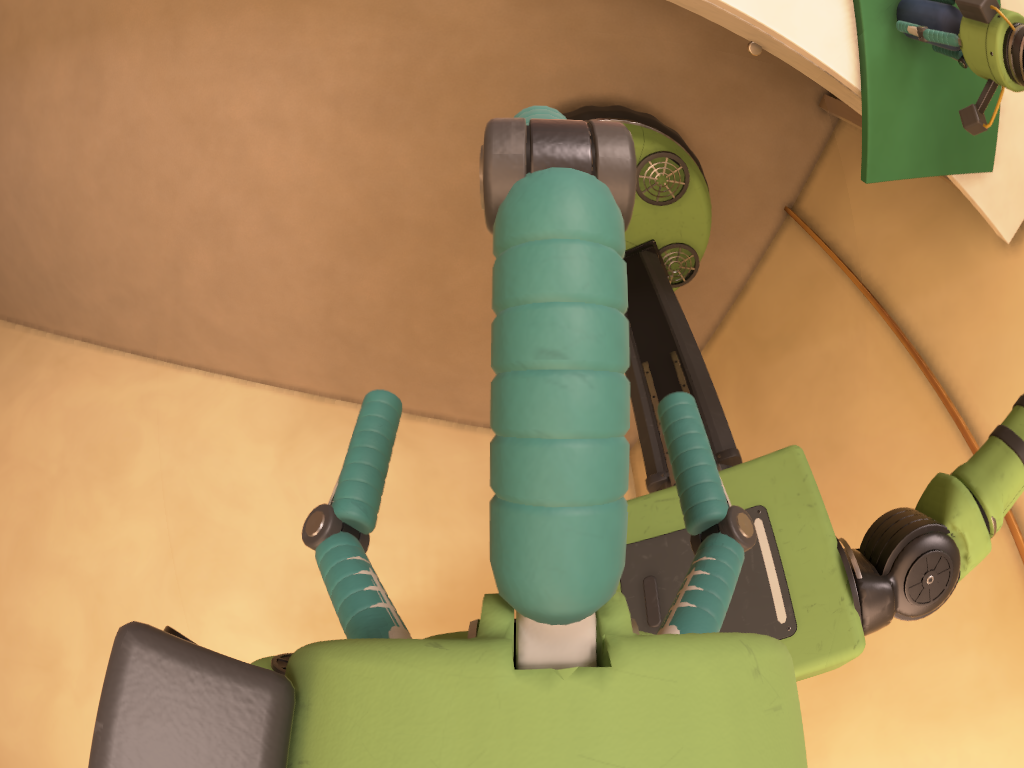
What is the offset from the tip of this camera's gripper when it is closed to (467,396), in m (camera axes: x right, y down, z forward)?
(-0.186, 0.065, 1.688)

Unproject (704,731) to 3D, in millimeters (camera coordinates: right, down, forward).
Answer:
(18, 32, 30)

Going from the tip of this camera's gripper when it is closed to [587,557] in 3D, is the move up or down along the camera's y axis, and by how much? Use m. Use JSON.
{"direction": "down", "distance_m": 0.030}

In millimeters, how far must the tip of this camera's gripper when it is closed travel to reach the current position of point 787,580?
358

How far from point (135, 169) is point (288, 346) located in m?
0.924

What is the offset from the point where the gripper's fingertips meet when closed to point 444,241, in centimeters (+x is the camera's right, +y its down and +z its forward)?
(-21.2, -42.0, 119.3)

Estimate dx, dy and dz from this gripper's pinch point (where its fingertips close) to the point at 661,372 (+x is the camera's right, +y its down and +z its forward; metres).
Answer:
(0.264, -0.006, 0.659)

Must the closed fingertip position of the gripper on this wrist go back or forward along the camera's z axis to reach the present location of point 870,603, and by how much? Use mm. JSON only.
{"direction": "forward", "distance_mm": 141}

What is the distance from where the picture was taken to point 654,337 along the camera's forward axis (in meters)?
0.852

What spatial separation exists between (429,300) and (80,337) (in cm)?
194.3

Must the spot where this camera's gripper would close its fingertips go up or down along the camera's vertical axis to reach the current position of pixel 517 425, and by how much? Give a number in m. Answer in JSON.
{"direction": "down", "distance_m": 0.018}

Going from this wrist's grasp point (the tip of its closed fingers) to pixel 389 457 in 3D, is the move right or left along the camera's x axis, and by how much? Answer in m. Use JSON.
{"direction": "left", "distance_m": 0.044}

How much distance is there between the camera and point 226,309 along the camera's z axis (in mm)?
1492

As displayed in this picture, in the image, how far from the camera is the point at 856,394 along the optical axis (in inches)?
34.24

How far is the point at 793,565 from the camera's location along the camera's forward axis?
326 mm

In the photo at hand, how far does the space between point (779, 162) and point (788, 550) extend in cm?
122.3

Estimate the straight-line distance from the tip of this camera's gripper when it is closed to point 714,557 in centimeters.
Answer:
8.0

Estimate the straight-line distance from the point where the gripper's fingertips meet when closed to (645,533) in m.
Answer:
0.367

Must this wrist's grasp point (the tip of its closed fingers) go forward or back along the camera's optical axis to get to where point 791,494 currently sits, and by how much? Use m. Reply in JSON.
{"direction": "forward", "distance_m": 0.238}

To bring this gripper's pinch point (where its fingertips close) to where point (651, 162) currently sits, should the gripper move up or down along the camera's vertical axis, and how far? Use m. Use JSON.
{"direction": "up", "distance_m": 0.486}
